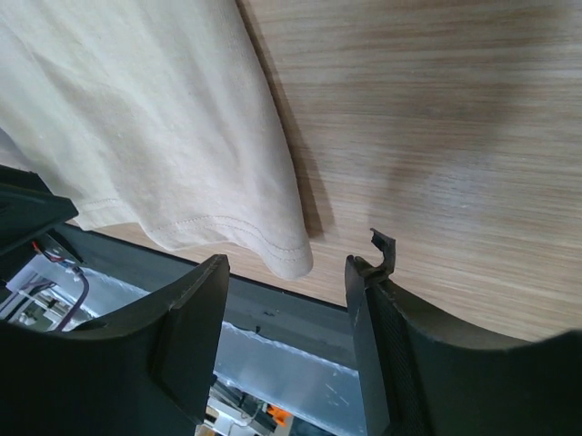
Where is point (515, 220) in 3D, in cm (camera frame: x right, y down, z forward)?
(7.8, 0.1, 12.4)

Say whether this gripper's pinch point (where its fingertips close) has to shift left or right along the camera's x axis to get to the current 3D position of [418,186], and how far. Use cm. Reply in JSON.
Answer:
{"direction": "right", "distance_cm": 4.9}

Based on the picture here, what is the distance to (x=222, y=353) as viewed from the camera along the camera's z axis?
539mm

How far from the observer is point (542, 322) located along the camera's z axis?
6.33 inches

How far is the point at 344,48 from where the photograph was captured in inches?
4.08

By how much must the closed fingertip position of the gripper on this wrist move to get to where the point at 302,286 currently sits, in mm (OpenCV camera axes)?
(10, 29, 94)

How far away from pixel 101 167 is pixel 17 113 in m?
0.061

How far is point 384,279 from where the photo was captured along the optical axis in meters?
0.114

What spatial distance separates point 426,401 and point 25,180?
0.999 ft

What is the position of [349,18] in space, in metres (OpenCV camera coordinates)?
(0.016, -0.054, 0.097)

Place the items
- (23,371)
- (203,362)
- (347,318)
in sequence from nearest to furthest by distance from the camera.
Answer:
(23,371), (203,362), (347,318)

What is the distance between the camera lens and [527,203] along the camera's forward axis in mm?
116

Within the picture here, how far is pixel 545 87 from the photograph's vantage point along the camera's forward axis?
8.9 centimetres

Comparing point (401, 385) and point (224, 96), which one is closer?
point (401, 385)

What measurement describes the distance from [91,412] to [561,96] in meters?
0.121

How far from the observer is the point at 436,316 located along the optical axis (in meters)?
0.084

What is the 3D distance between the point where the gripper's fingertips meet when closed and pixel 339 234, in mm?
40

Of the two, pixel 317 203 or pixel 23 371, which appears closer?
pixel 23 371

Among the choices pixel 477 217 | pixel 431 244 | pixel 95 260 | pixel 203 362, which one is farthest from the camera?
pixel 95 260

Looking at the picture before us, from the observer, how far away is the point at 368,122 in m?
0.120

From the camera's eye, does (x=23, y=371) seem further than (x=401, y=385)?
No

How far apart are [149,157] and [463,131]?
0.499 feet

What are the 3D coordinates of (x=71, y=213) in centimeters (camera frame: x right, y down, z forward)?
(-15.4, -0.3, 24.7)

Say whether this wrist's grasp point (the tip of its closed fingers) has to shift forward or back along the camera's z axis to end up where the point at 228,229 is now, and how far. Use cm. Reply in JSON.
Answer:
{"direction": "forward", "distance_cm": 5.4}

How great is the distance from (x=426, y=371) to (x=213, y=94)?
118 millimetres

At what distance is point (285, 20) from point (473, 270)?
0.409 ft

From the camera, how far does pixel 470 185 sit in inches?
4.76
